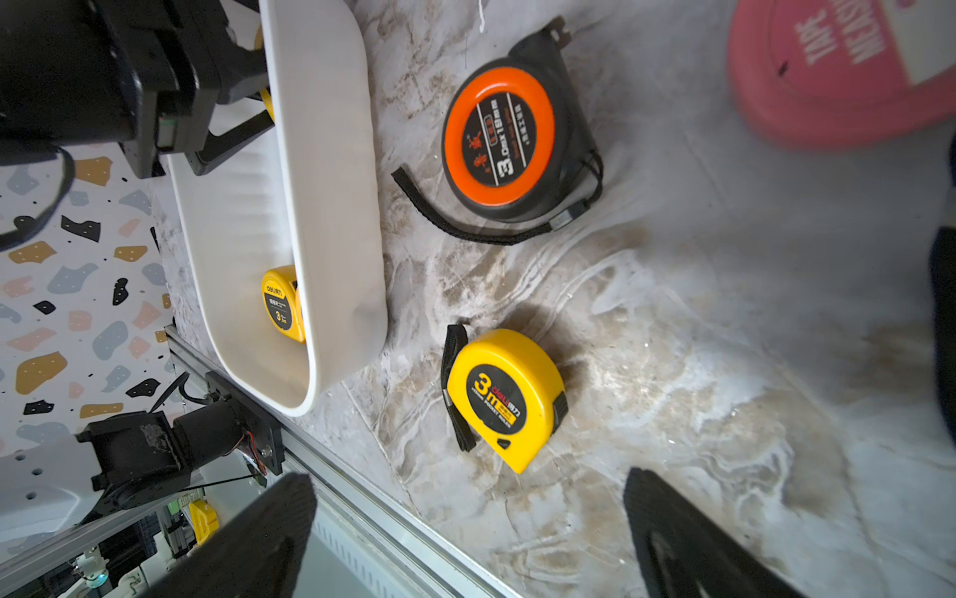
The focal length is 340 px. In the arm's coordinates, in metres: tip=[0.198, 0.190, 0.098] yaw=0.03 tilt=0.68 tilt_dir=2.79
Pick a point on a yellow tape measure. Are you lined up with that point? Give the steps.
Yellow tape measure: pixel (504, 394)
Going straight down, the gripper lands at: (579, 375)
Error right in the image ≈ -0.025 m
Error up in the image ≈ -0.006 m
Image right, in the arm's axes = (cos(yaw), sin(yaw)) = (cos(0.03), sin(0.03)) = (1.000, 0.030)
Image up, in the arm's axes = (-sin(yaw), cos(yaw)) = (-0.030, 1.000)
Move = error right × image right + error up × image up = -0.025 × (1.000, 0.030) + (-0.006) × (-0.030, 1.000) = (-0.025, -0.007) m
New position = tip + move = (0.198, 0.190) + (-0.025, -0.007) = (0.173, 0.183) m
Length of the move = √((-0.025)² + (-0.007)²) = 0.026 m
Lined up (within 0.02 m)? 0.026 ≥ 0.02, so no
